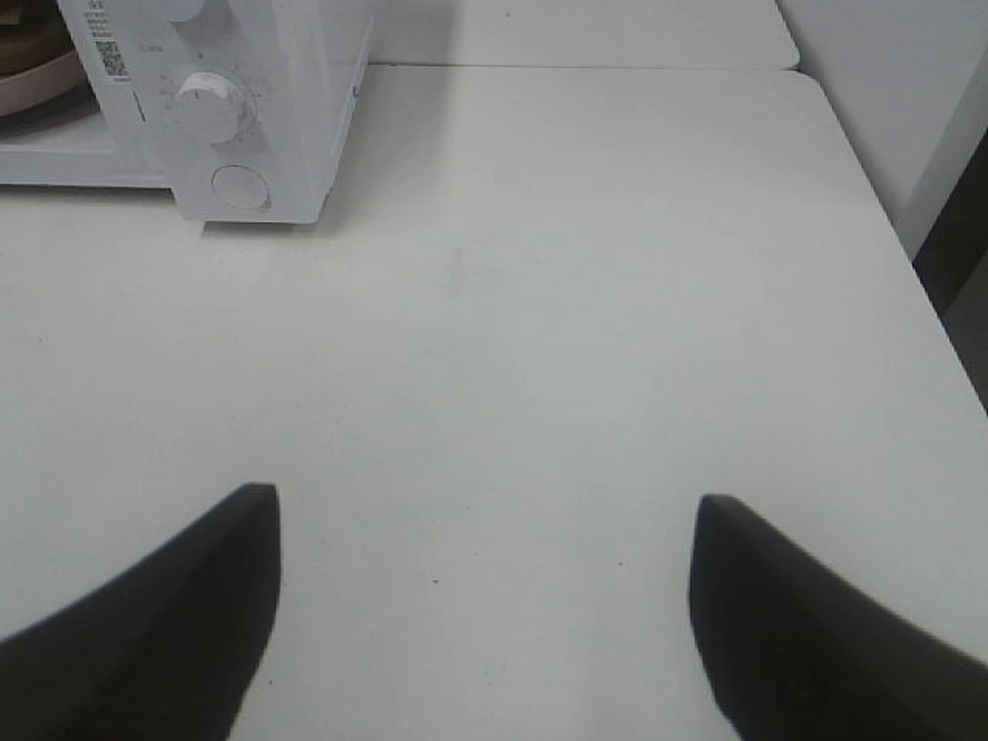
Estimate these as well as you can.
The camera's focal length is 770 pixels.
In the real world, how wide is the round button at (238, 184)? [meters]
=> 0.035 m
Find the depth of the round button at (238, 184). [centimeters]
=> 50.0 cm
